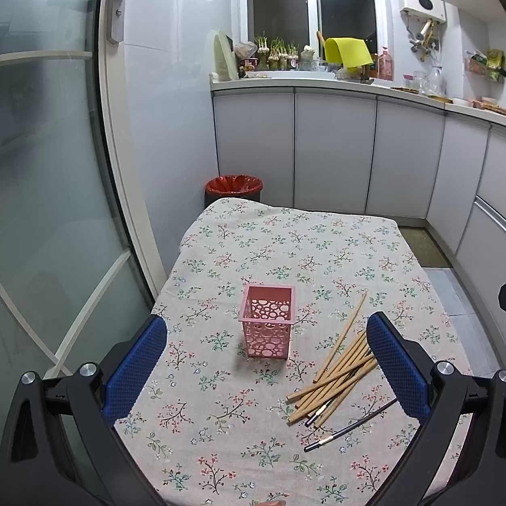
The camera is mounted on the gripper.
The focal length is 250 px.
**Question:** Which is at a greater distance from the camera, the pink perforated holder at column 268, row 311 or the black chopstick at column 364, row 419?
**Answer:** the pink perforated holder

**Question:** Let's figure out how wide the pink perforated holder at column 268, row 311 is. (Unit: cm) A rough figure will do.
**Answer:** about 8 cm

